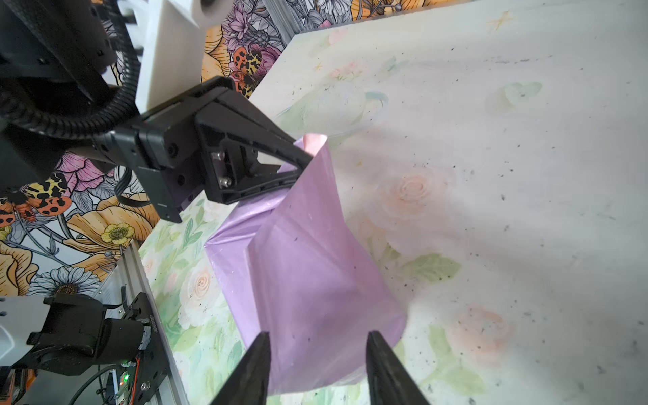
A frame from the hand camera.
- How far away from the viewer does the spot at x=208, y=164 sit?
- 6.0 inches
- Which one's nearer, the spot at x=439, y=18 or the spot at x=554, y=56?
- the spot at x=554, y=56
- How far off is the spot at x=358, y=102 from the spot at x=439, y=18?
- 7.4 inches
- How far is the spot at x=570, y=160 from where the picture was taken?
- 8.4 inches
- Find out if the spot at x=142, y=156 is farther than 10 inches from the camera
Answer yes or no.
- no
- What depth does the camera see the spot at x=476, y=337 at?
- 7.6 inches
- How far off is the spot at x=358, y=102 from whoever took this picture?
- 15.6 inches
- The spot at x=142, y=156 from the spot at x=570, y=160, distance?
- 13.6 inches
